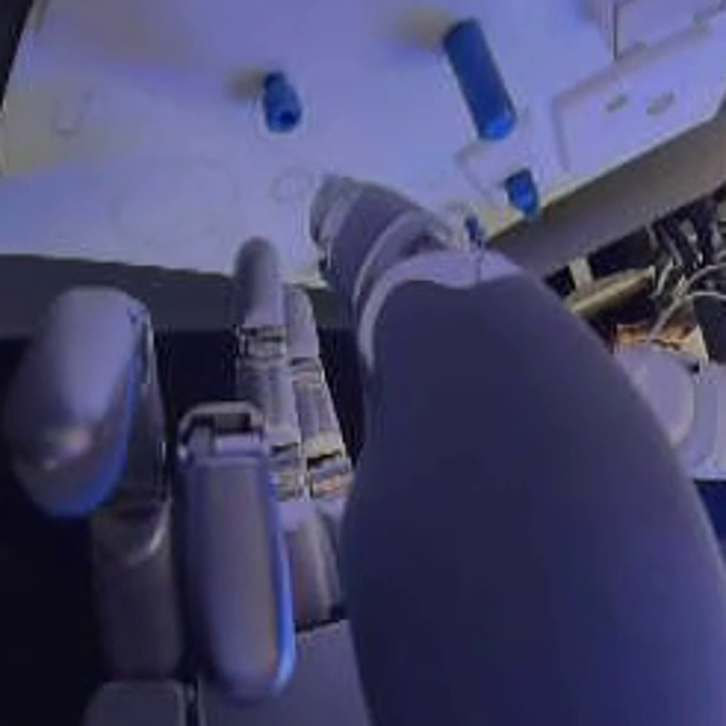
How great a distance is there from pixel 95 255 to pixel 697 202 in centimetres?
89.9

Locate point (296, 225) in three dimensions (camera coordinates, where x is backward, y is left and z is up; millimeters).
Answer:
(-247, 43, 70)

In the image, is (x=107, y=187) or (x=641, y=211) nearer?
(x=107, y=187)

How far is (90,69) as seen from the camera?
0.100 metres

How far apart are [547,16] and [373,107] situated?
3.51 inches

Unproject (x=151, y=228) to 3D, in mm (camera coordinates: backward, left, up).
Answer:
(-190, 111, 57)

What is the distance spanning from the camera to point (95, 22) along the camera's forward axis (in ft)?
0.290

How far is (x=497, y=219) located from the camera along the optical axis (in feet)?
1.157

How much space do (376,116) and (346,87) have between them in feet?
0.086

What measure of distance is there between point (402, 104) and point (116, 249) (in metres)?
0.160

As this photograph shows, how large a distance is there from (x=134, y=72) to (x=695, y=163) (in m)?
0.572

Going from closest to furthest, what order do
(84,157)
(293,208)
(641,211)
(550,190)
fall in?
(84,157)
(293,208)
(550,190)
(641,211)

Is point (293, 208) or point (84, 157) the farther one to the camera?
point (293, 208)

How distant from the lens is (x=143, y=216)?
0.178m

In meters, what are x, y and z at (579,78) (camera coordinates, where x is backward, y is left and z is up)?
(-0.187, -0.123, 0.135)

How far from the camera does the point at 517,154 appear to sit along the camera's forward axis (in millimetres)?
246

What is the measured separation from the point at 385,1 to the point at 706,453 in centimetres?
41.6

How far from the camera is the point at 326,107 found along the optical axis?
0.163 metres

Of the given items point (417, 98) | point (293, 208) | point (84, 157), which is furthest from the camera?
point (293, 208)

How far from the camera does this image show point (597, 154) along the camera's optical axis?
276mm

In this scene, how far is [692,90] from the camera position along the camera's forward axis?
20.7 centimetres

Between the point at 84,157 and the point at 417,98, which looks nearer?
the point at 84,157

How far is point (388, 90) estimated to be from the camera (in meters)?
0.165
